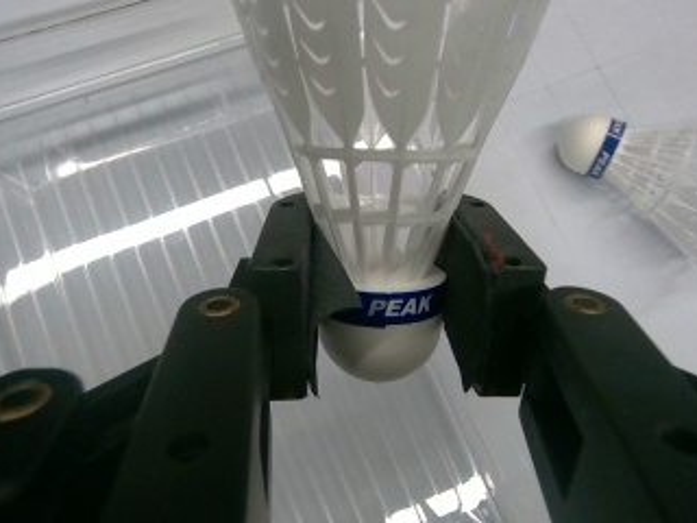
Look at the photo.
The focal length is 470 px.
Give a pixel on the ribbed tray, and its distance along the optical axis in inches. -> [109, 219], 8 inches
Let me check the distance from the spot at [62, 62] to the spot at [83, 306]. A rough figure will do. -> 4 inches.
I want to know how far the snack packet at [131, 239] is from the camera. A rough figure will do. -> No snack packet in view, so I can't say.
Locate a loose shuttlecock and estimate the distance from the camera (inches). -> [676, 173], 7 inches
